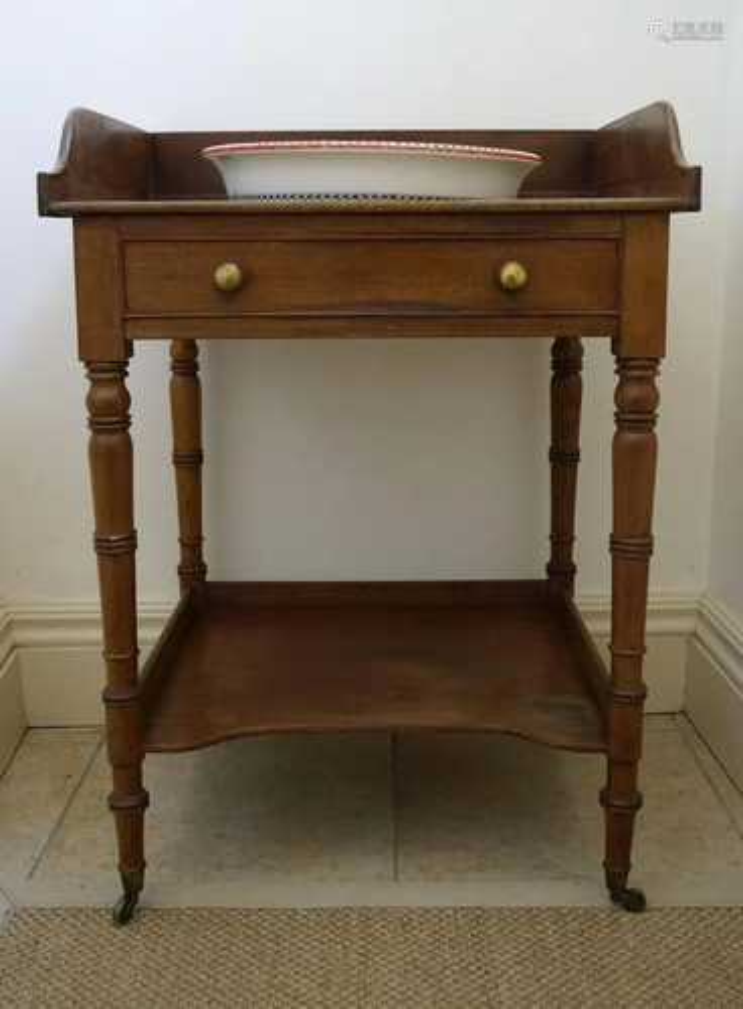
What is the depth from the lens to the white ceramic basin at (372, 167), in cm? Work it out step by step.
Edges: (214, 165), (540, 165)
Actual span across the line of sight ≈ 31.8 cm
Span in the image = 540 - 214 = 326 px
Focal length ≈ 1000 px
Depth = focal length * actual span / span in the image = 1000 * 31.8 / 326 = 97.5 cm
